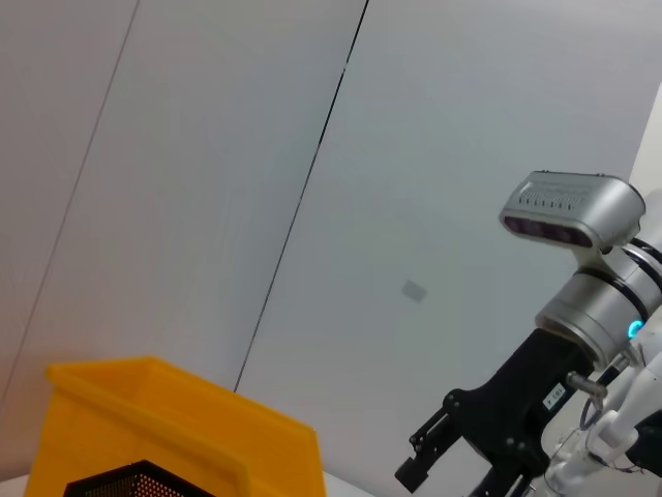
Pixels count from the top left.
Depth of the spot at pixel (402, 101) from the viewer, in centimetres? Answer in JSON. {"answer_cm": 85.4}
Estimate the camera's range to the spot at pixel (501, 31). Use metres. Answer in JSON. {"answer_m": 0.825}
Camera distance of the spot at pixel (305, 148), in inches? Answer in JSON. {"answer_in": 33.7}
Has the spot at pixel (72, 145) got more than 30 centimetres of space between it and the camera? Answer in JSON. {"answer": true}
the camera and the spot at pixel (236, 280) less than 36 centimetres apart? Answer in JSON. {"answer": false}
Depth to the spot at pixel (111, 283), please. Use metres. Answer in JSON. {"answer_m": 0.594}
